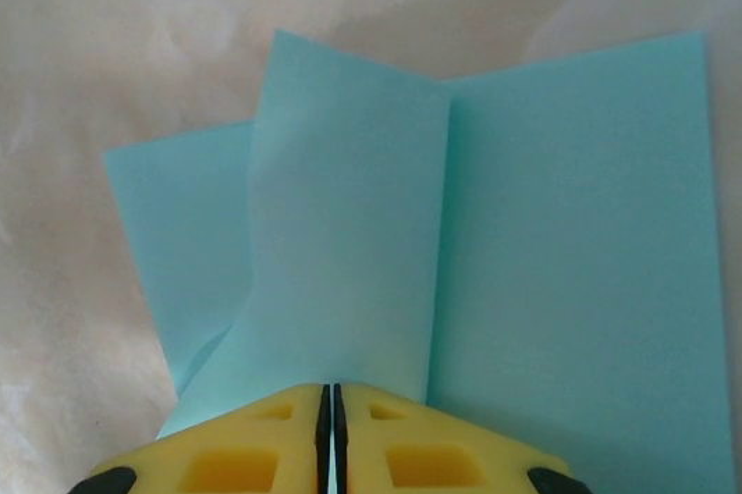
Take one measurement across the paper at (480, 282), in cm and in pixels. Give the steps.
Real size ≈ 8.4 cm
Opposite edges: (202, 282), (717, 282)
Size in the image = 717 - 202 = 515 px
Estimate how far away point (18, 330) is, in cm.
16.3
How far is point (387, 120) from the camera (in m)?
0.079
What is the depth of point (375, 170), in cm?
8.3
